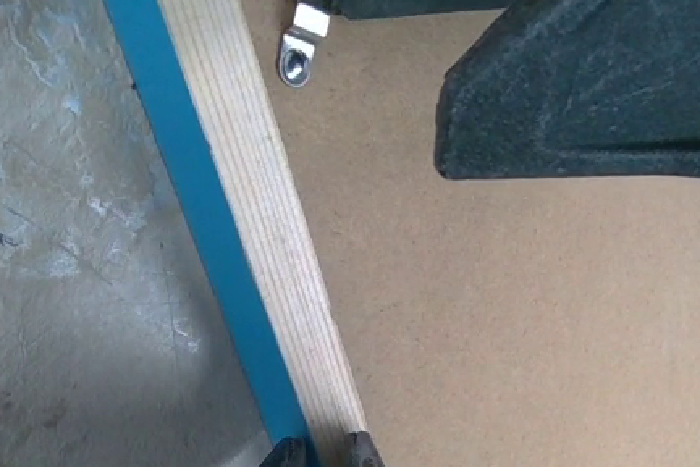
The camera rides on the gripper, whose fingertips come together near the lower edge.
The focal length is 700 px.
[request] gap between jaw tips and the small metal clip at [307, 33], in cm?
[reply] around 8.4 cm
